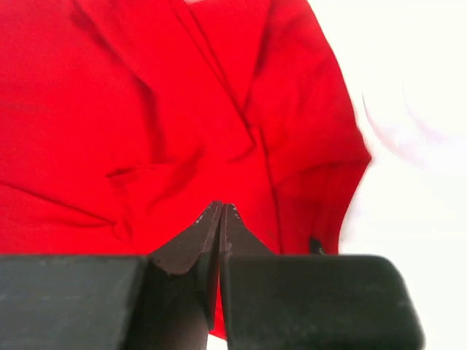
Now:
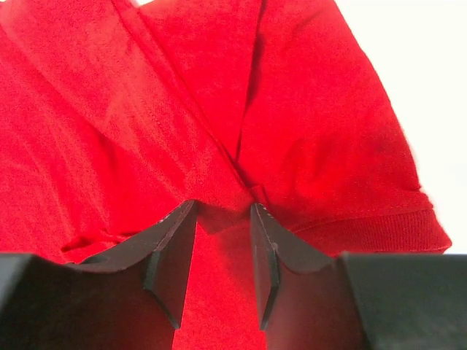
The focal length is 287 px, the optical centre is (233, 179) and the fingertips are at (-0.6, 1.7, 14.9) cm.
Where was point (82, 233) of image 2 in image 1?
[125, 162]
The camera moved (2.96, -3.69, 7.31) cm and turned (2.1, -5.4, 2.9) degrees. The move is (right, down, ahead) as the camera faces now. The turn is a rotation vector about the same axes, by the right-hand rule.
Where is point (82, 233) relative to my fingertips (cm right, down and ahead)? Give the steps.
In image 1: (125, 162)
Lens distortion: small
Without the rotation = (125, 162) rotated by (-2.1, 5.4, -2.9) degrees = (155, 178)
Parallax in x = 155 − 82 = 73 px
Pixels from centre = 155 − 233 = -78 px
Depth = (focal length × move right − pixels from centre × move ahead) / parallax = (287 × 2.96 − (-78) × 7.31) / 73 = (849.52 − (-570.18)) / 73 = 1419.7 / 73 = 19.4 cm
Right of the camera = (x − centre x) × depth / focal length = (82 − 233) × 19.4 / 287 = -10.2 cm
Down from the camera = (y − centre y) × depth / focal length = (233 − 179) × 19.4 / 287 = 3.7 cm
From the fingertips = (right, down, depth) − fingertips = (-10.2, 3.7, 19.4) − (-0.6, 1.7, 14.9) = (-9.6, 2.0, 4.5) cm
Between the fingers? no
